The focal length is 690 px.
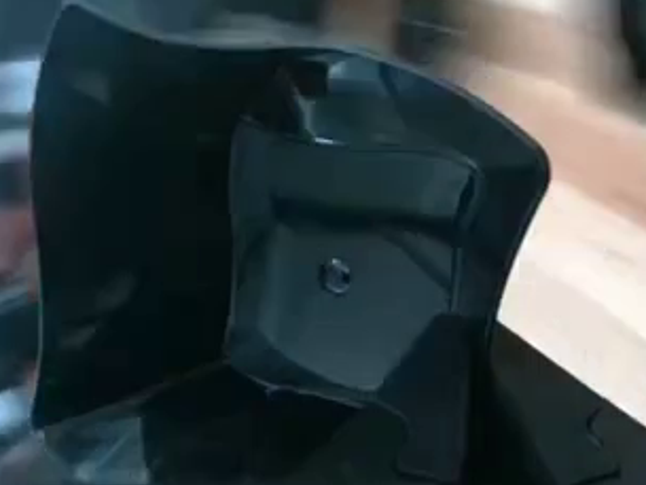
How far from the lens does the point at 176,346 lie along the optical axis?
0.471ft

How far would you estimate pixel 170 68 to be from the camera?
133 millimetres

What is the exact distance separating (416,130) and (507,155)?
17mm

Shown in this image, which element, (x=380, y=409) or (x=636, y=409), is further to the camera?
(x=636, y=409)

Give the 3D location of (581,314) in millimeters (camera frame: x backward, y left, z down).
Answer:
(-339, -132, 37)

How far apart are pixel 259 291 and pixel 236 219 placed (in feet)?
0.05

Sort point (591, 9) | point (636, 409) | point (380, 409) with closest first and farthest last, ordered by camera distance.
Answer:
1. point (380, 409)
2. point (636, 409)
3. point (591, 9)

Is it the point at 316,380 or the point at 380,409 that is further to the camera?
the point at 316,380

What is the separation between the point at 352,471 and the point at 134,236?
90 mm

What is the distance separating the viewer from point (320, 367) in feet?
0.44

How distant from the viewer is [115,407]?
0.14 metres

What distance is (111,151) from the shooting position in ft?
0.44

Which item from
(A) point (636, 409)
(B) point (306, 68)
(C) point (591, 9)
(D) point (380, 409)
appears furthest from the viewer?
(C) point (591, 9)

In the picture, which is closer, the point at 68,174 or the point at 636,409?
the point at 68,174

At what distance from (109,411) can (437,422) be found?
0.09 metres

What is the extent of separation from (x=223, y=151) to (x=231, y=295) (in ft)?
0.10

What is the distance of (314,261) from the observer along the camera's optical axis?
13.4 cm

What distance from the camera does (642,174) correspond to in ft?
1.03

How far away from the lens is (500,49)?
432 millimetres

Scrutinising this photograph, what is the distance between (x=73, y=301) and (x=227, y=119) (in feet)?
0.15

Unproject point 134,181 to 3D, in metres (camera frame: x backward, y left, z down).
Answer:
(-0.137, 0.036, -0.012)

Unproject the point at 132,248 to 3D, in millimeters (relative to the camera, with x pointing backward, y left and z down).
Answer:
(-139, 36, 1)

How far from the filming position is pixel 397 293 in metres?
0.12
